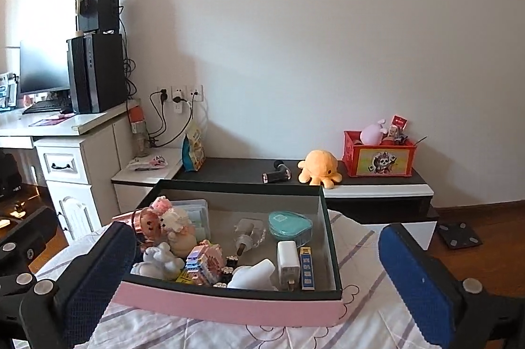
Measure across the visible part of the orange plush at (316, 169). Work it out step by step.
True size ≈ 15.6 cm
Endpoints: (301, 169), (337, 169)
Size in the image = 337 − 301 = 36 px
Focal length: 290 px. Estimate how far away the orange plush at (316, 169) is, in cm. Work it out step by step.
Depth = focal length × true size ÷ size in the image = 290 × 15.6 ÷ 36 = 125.7 cm
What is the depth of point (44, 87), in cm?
136.4
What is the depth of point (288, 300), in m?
0.257
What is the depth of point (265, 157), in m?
1.530
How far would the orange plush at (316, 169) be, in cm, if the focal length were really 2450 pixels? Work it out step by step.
Depth = focal length × true size ÷ size in the image = 2450 × 15.6 ÷ 36 = 1061.7 cm
